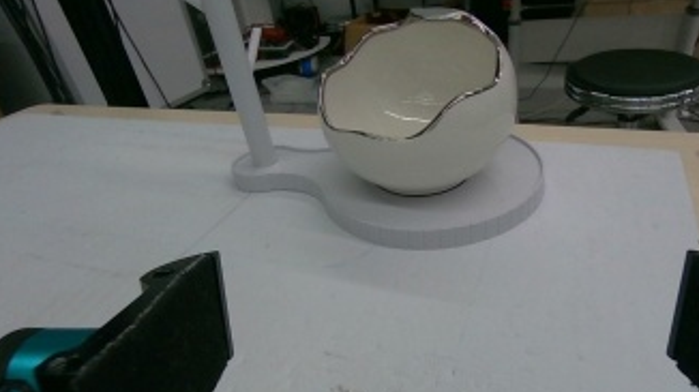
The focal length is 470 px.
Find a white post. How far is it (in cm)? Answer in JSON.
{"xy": [245, 99], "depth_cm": 36.0}
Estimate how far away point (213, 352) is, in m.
0.087
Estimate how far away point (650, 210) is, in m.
0.314
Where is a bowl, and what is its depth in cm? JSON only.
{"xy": [419, 88], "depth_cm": 36.0}
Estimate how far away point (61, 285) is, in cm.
30.7
